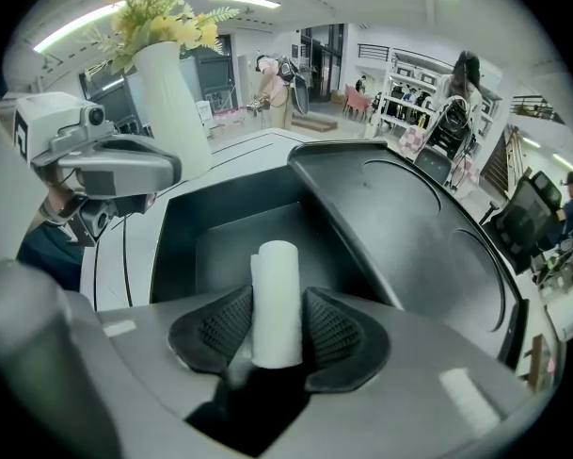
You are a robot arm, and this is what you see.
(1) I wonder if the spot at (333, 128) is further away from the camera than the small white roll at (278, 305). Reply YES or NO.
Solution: YES
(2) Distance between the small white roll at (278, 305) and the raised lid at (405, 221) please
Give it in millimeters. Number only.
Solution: 104
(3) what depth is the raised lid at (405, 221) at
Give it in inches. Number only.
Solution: 3.3
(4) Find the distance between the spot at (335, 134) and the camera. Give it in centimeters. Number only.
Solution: 276.3
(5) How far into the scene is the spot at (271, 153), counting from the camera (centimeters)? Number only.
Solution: 29.6
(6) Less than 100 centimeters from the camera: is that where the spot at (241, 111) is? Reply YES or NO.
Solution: NO
